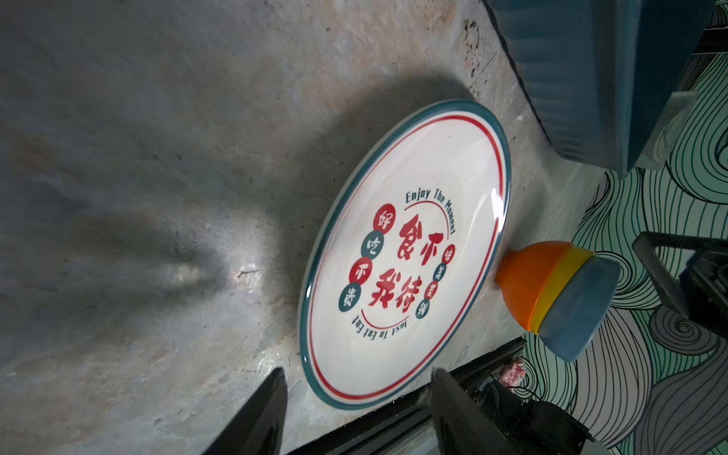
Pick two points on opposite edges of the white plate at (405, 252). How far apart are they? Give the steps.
Physical size: about 17.7 cm
Edges: (330, 404), (475, 103)
Size in the image = sqrt((475 - 330)^2 + (404 - 103)^2) = 334 px
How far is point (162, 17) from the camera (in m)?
0.072
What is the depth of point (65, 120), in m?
0.068
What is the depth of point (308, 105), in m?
0.106
